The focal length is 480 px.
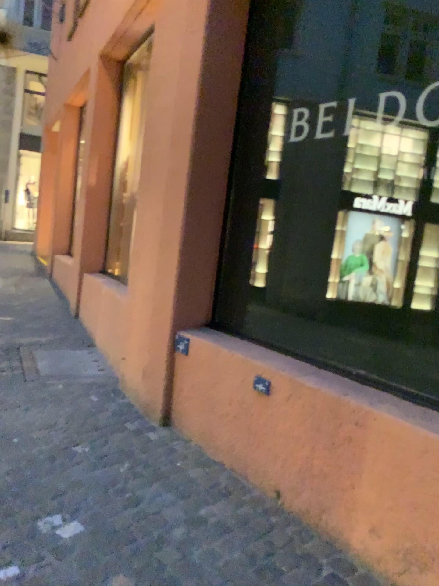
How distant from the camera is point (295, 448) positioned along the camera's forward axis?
2275 mm

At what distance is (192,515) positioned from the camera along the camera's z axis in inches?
86.4

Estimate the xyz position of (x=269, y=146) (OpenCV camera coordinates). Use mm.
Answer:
(310, -849, 2902)

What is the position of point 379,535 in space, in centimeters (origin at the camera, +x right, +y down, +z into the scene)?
(64, 99, 190)

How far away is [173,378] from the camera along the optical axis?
3107mm

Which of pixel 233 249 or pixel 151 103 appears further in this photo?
pixel 151 103

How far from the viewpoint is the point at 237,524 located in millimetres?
2158

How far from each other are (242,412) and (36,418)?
1405 millimetres

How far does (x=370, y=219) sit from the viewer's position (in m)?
2.33

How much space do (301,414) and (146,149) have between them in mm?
2250

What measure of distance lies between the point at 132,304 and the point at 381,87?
2.17 metres

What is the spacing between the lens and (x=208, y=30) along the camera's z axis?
9.66ft

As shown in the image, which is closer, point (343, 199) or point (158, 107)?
point (343, 199)

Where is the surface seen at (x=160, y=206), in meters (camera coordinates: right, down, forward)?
(-0.39, -0.54, 3.21)

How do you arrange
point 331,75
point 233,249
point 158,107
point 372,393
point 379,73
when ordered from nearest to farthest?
point 372,393 < point 379,73 < point 331,75 < point 233,249 < point 158,107

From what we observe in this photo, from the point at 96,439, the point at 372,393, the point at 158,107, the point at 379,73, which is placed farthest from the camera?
the point at 158,107

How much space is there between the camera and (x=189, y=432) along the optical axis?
2.96 m

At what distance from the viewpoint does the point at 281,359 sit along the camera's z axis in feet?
8.27

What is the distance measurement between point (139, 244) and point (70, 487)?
5.49 ft

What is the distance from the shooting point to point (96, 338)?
4.92m

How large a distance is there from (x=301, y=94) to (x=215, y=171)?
72cm

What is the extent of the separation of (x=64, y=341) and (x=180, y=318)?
2270mm

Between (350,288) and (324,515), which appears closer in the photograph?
(324,515)
